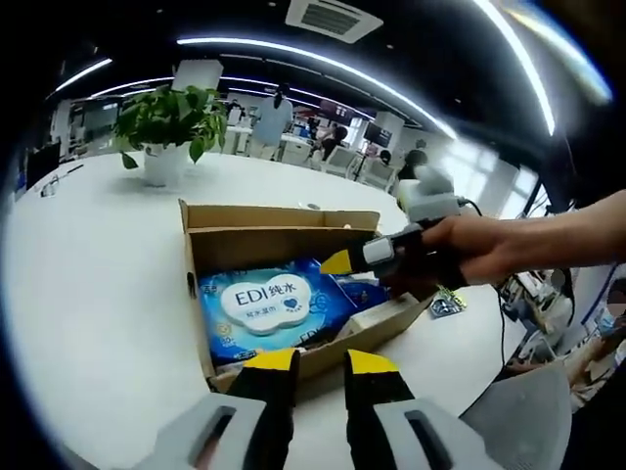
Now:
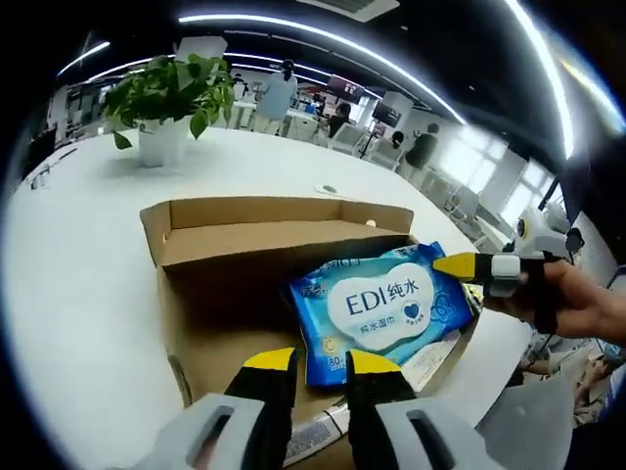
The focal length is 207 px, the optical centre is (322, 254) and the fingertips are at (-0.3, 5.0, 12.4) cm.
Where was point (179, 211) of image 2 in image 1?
[194, 213]
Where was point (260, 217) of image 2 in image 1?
[259, 223]
